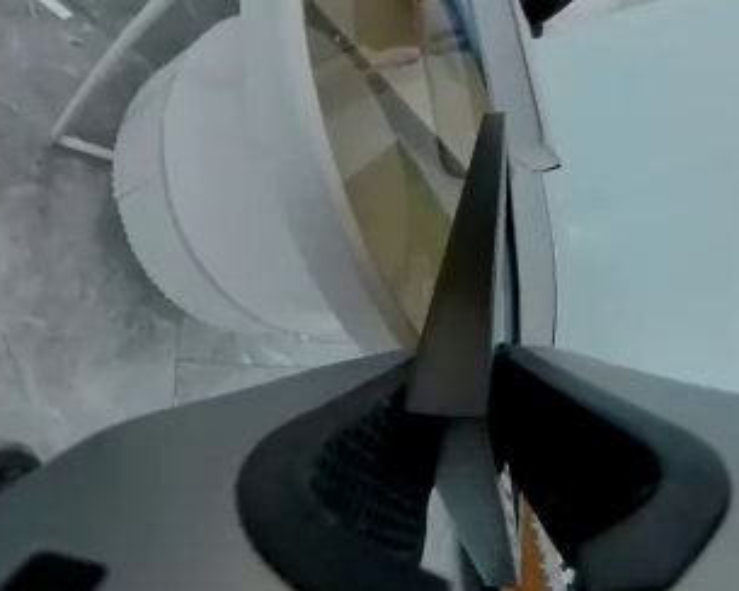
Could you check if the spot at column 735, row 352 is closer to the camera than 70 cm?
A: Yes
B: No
B
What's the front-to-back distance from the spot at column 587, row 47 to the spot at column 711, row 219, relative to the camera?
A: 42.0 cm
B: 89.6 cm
A
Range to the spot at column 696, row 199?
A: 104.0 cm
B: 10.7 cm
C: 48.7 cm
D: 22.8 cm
A
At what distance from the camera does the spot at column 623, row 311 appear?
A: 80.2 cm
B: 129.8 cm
B
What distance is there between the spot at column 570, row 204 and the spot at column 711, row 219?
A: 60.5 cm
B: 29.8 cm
A
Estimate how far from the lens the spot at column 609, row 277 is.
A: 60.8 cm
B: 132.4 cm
B
